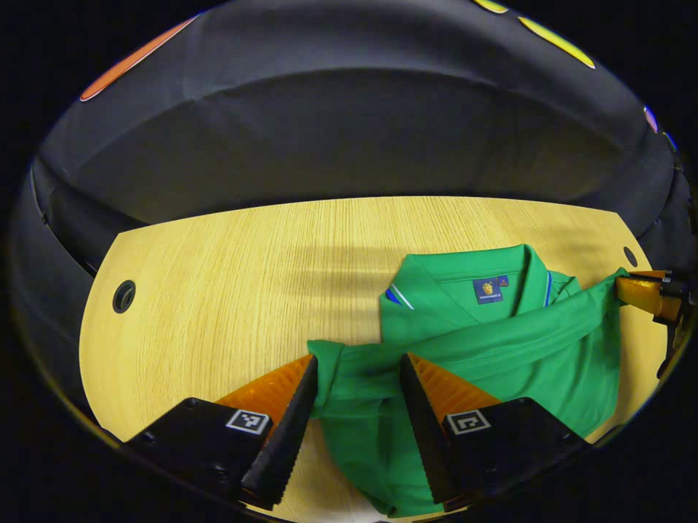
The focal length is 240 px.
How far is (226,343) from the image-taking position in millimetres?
167

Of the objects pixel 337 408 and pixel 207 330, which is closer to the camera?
pixel 337 408

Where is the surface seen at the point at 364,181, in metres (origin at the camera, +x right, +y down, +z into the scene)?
(0.017, -0.106, 0.255)

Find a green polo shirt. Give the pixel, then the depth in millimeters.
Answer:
[506,341], 135 millimeters

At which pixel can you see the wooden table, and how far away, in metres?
[208, 290], 0.199 metres

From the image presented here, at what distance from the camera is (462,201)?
0.256m

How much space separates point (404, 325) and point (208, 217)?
0.280m

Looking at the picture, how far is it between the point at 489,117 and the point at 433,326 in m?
0.256

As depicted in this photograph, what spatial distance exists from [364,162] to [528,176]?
9.19 inches

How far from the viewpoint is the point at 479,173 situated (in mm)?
239

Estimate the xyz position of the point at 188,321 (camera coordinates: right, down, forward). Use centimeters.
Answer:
(-15.6, 6.4, 17.8)

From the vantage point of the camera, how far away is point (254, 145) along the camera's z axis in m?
0.207

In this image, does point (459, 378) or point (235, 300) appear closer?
point (459, 378)

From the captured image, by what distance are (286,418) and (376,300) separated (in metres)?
0.128

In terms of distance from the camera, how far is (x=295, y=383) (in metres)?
0.111

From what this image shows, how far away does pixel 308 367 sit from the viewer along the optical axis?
5.34 inches

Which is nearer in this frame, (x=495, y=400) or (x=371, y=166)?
(x=495, y=400)

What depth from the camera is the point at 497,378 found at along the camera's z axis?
124 millimetres

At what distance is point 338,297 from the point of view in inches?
7.43
